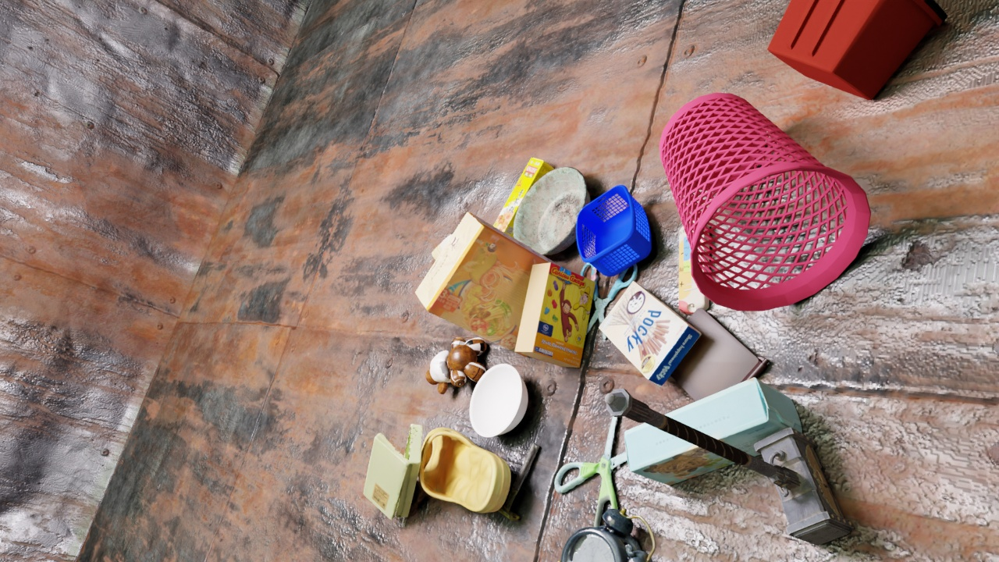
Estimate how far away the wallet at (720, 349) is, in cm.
84.1
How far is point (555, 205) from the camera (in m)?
1.123
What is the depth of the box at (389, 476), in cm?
109.6
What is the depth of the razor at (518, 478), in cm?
99.1
